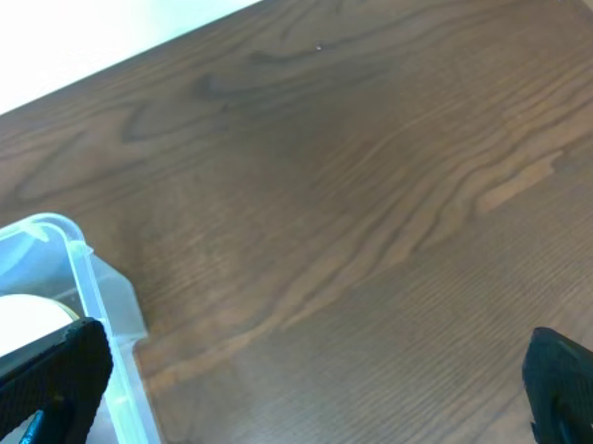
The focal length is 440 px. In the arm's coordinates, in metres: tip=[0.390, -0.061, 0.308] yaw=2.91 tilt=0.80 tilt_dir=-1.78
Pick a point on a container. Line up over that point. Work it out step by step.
Container: pixel (34, 258)
Going straight down, the gripper lands at: (320, 367)
Offset right in the picture ≈ -0.216 m
Offset up in the picture ≈ 0.073 m
Picture right, in the arm's axes = (cos(yaw), sin(yaw)) = (cos(2.91), sin(2.91)) = (-0.973, 0.230)
Picture up, in the arm's axes = (-sin(yaw), cos(yaw)) = (-0.230, -0.973)
Move = offset right × picture right + offset up × picture up = -0.216 × (-0.973, 0.230) + 0.073 × (-0.230, -0.973) = (0.193, -0.121) m
Goal = tip + move = (0.390, -0.061) + (0.193, -0.121) = (0.583, -0.182) m
Length of the move = √(0.193² + (-0.121)²) = 0.228 m
Lined up before the move (within 0.02 m)? 0.228 ≥ 0.02, so no
